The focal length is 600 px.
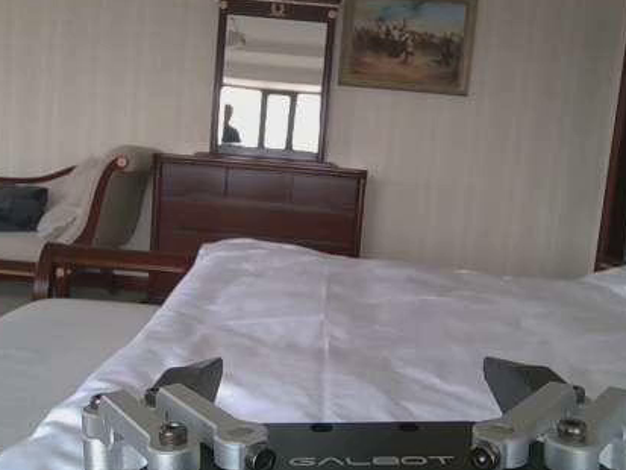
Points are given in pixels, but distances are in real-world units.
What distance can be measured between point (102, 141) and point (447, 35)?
2.22 metres

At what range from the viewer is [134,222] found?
346.9cm

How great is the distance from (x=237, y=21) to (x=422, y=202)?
1575 mm

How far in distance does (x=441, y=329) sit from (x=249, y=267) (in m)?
0.60

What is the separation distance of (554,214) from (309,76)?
5.802 ft

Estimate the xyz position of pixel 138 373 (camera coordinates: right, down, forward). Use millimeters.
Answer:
(-212, 169, 731)

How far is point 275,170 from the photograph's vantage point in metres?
3.25

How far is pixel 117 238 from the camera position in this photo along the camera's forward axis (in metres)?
3.34

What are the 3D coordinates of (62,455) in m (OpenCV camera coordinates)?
(-0.217, 0.192, 0.520)

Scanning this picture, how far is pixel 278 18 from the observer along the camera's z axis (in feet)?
11.71

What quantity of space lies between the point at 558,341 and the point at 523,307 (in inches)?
10.09

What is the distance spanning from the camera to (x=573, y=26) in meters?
3.65

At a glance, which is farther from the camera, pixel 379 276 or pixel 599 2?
pixel 599 2

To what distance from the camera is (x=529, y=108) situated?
12.151ft

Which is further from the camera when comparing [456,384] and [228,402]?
[456,384]

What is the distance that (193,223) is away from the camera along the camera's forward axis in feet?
10.74

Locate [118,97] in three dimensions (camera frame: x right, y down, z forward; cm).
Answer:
(-118.8, -84.0, 366.9)

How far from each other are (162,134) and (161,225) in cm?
71.3

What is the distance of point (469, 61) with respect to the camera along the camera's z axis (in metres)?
3.66

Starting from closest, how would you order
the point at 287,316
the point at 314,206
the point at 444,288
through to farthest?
the point at 287,316
the point at 444,288
the point at 314,206

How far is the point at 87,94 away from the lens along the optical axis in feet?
12.03

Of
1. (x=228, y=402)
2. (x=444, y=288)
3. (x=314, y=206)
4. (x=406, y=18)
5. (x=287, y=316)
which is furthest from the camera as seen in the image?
(x=406, y=18)

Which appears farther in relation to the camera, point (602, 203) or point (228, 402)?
point (602, 203)
